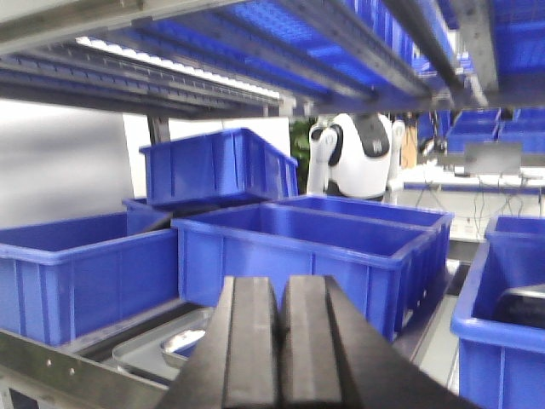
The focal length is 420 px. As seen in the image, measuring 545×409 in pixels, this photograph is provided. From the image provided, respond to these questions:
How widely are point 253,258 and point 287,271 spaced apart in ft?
0.226

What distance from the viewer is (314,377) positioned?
3.18 inches

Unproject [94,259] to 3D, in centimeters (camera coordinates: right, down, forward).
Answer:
(-32.1, 12.5, 76.9)

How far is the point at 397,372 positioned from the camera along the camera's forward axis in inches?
3.04

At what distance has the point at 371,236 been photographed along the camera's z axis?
103.1 cm

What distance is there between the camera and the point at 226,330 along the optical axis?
96 mm

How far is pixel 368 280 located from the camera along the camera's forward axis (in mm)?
662

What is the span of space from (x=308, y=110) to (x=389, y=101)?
0.773ft

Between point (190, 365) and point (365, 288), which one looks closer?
point (190, 365)

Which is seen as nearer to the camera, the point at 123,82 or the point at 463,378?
the point at 463,378

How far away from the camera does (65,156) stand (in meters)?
1.250

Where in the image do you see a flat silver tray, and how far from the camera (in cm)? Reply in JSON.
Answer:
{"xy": [163, 349], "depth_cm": 72.2}

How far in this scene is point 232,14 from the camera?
2.147 feet

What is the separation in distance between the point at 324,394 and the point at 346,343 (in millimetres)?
14

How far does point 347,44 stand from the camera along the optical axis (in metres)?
0.725

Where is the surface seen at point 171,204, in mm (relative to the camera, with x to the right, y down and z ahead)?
(-273, 36, 1148)

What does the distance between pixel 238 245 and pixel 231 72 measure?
14.62 inches

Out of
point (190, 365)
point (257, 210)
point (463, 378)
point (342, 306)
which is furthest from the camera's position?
point (257, 210)
